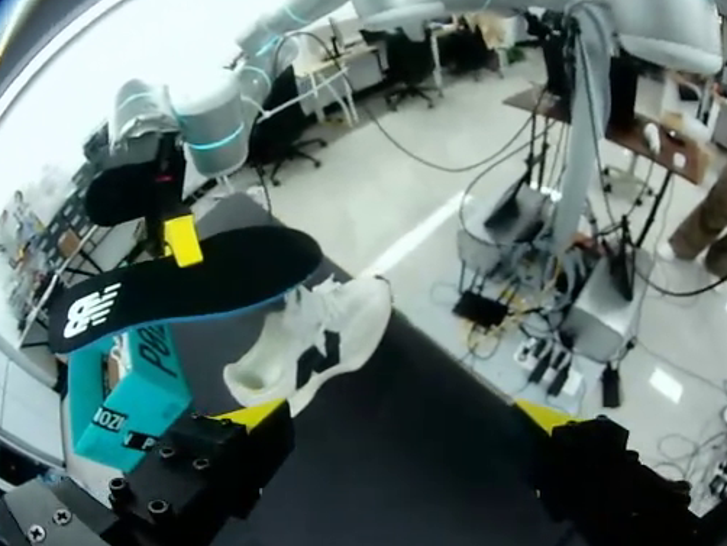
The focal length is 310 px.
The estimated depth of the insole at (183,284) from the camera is 20 centimetres.
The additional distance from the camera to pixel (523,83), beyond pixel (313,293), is 259 centimetres.
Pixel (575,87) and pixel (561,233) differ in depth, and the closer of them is pixel (575,87).
